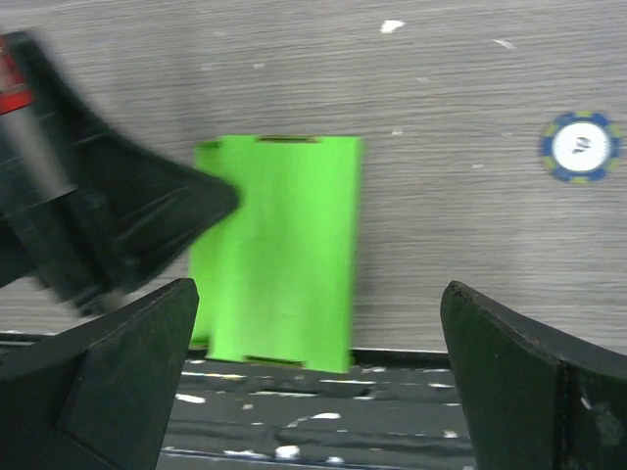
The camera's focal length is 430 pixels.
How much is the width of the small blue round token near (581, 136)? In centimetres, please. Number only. 4.0
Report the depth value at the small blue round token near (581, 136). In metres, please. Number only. 0.228
